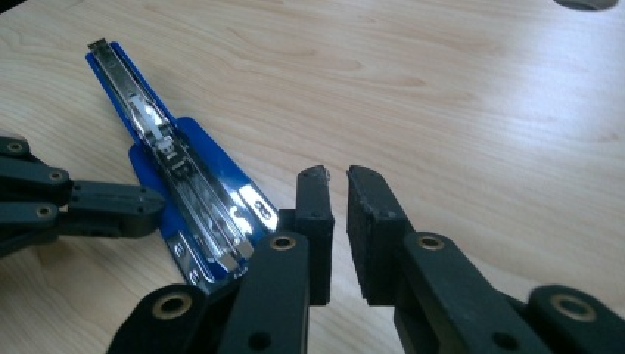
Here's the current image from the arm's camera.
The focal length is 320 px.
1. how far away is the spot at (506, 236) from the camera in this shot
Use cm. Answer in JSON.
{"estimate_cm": 16.2}
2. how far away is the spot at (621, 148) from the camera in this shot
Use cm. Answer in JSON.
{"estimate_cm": 18.5}
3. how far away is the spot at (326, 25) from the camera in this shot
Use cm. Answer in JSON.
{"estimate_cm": 28.9}
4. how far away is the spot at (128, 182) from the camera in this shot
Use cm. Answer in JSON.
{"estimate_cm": 20.8}
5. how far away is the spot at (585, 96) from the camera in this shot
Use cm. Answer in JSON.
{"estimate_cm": 21.1}
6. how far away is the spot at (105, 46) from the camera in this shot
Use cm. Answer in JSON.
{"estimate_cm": 22.9}
